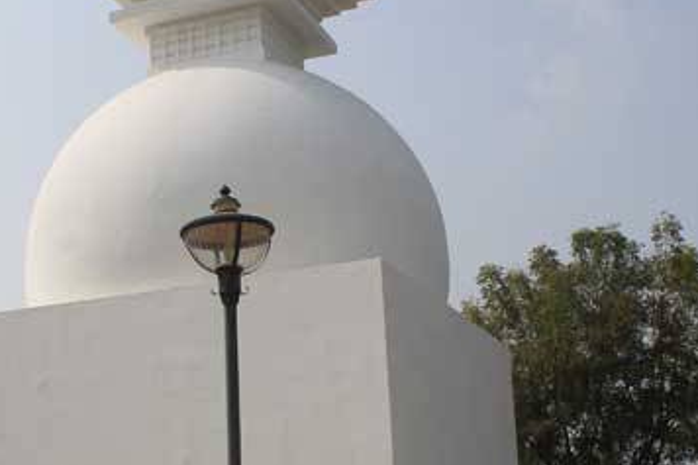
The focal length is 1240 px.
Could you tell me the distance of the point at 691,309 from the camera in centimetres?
1807

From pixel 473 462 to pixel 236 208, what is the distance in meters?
6.13

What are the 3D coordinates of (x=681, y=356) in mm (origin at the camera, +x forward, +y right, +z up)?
(18018, 4711, -1769)

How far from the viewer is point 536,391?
18.2 metres

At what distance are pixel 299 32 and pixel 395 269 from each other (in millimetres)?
4180

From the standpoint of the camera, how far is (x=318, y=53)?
14.1 metres

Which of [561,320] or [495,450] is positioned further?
[561,320]

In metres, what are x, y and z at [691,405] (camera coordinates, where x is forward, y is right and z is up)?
(17.87, 4.82, -2.45)

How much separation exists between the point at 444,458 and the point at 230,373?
5.14 meters

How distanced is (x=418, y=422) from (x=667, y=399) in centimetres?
867

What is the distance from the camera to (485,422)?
12.3 m

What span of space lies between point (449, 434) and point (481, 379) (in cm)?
140

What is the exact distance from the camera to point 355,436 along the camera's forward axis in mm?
9658

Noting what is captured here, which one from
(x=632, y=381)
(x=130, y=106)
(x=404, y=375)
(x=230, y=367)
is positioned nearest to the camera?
(x=230, y=367)

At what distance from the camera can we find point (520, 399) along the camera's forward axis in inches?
721

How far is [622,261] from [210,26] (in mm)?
8117

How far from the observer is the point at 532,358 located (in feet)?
59.5

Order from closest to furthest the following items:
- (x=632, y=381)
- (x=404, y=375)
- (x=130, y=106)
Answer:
(x=404, y=375) → (x=130, y=106) → (x=632, y=381)

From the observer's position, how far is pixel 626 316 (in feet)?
58.9

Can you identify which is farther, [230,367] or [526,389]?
[526,389]

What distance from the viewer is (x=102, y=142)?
1180cm

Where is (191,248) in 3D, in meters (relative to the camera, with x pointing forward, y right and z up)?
(6.36, -0.82, -0.08)

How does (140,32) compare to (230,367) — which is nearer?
(230,367)
